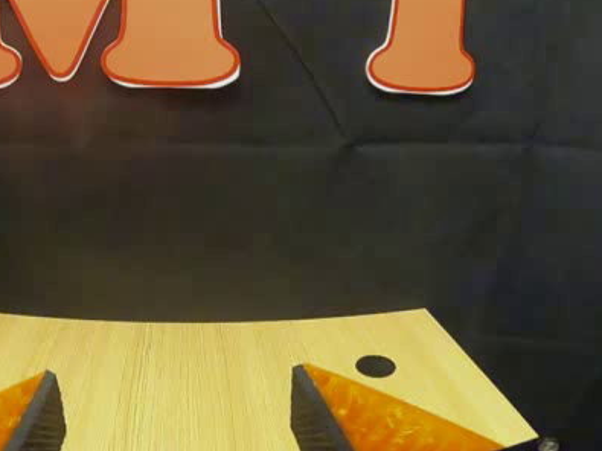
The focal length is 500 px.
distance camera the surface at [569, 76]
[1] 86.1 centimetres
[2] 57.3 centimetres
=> [2]
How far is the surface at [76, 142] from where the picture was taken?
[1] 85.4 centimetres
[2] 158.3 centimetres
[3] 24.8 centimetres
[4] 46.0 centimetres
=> [4]
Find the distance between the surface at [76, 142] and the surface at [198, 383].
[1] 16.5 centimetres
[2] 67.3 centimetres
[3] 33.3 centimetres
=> [3]
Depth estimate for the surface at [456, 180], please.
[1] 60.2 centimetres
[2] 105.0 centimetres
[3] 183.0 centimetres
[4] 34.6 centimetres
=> [1]
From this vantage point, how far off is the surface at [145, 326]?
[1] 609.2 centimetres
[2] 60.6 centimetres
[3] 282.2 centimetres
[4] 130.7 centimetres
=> [2]
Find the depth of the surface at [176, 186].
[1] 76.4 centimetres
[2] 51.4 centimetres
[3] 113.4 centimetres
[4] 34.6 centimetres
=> [2]
